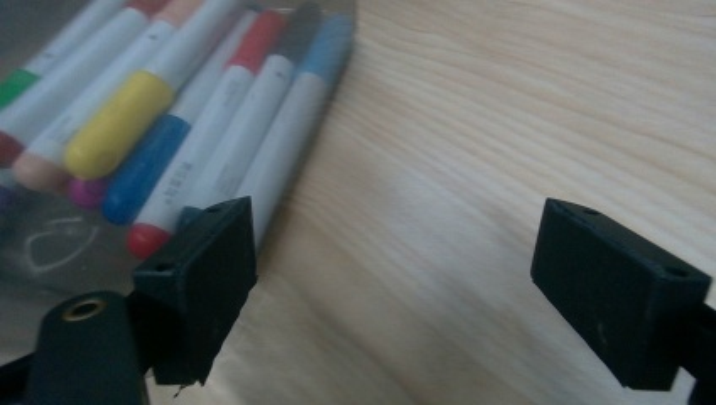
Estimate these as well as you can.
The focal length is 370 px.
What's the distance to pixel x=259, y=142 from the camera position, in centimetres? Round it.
14 centimetres.
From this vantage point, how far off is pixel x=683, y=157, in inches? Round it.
5 inches.
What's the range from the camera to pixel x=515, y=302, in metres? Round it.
0.12 metres.
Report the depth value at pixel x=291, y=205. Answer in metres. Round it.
0.15 metres.
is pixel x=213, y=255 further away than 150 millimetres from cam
No.
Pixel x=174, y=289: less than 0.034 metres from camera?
No.
